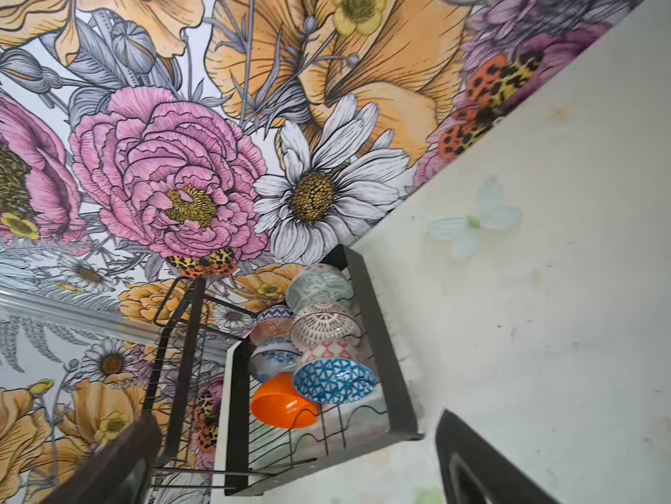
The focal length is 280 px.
**How far should you strafe to line up with the dark blue geometric bowl @ <332, 379>, in mm? Roughly is fine. Answer in a sentence.**
The sideways correction needed to align the end effector with the dark blue geometric bowl @ <332, 379> is 50 mm to the right.

**Would the dark blue geometric bowl @ <332, 379> remain out ahead of the end effector after it moves 200 mm forward?**
Yes

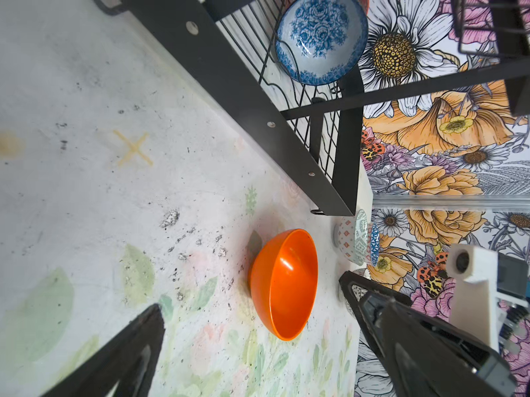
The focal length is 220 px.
**How far should you strafe to line up with the orange bowl @ <284, 285>, in mm? Roughly is fine. Answer in a sentence.**
The sideways correction needed to align the end effector with the orange bowl @ <284, 285> is 12 mm to the right.

**Would the orange bowl @ <284, 285> remain out ahead of the end effector after it moves 300 mm forward?**
No

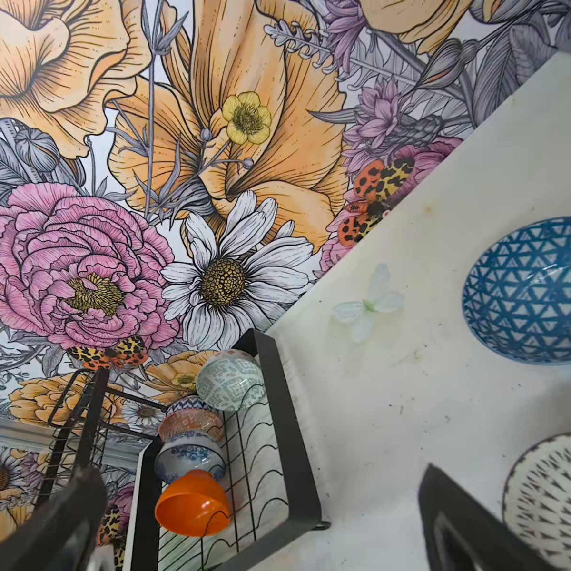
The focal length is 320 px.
**How far should you strafe to line up with the dark blue geometric bowl @ <561, 289>, in mm? Roughly is fine. Answer in a sentence.**
The sideways correction needed to align the end effector with the dark blue geometric bowl @ <561, 289> is 264 mm to the right.

**Would the dark blue geometric bowl @ <561, 289> remain out ahead of the end effector after it moves 89 mm forward?**
Yes

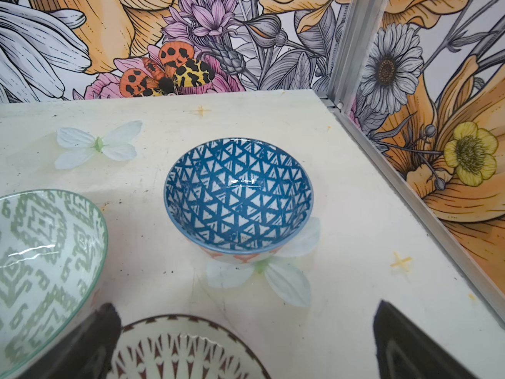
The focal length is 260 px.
**How far should you strafe to line up with the dark blue geometric bowl @ <238, 193>, in mm? Roughly is fine. Answer in a sentence.**
The sideways correction needed to align the end effector with the dark blue geometric bowl @ <238, 193> is 9 mm to the left.

**Would the dark blue geometric bowl @ <238, 193> remain out ahead of the end effector after it moves 100 mm forward?**
Yes

